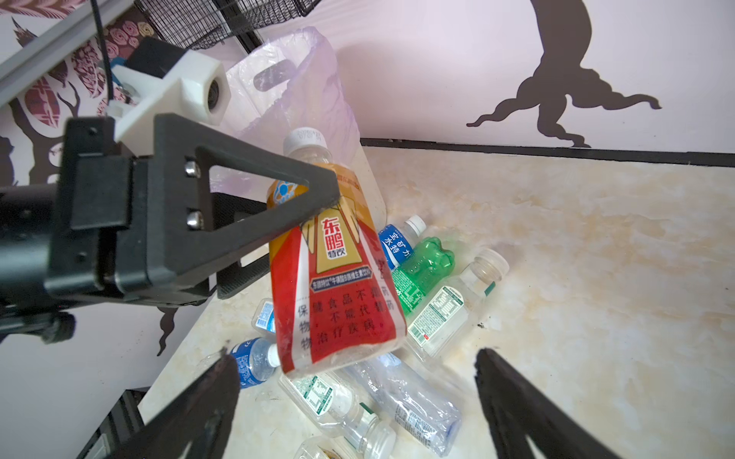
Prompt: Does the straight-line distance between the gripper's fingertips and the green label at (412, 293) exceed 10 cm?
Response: Yep

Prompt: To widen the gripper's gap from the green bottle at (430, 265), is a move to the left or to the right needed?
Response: Left

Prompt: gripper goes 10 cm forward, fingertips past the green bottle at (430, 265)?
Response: Nope

